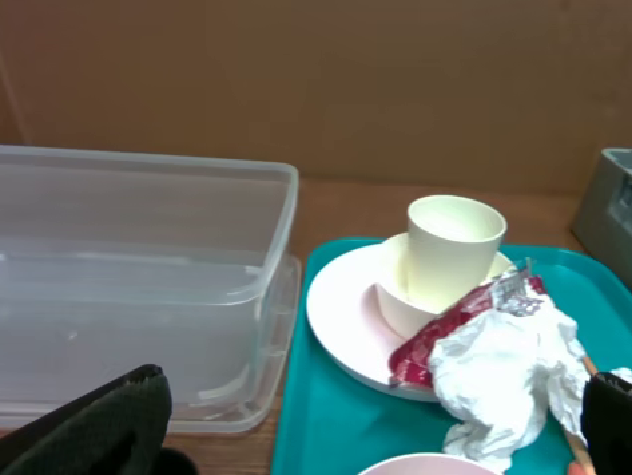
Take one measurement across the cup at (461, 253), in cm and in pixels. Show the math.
Real span ≈ 6.4 cm
Endpoints: (408, 253), (495, 253)
Apparent span = 495 − 408 = 87 px
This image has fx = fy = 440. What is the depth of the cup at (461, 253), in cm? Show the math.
Distance = focal length × real span ÷ apparent span = 440 × 6.4 ÷ 87 = 32.4 cm
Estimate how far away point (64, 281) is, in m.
0.373
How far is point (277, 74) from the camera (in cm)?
55.2
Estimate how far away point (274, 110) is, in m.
0.574
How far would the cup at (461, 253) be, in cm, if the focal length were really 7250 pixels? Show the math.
Distance = focal length × real span ÷ apparent span = 7250 × 6.4 ÷ 87 = 533.3 cm
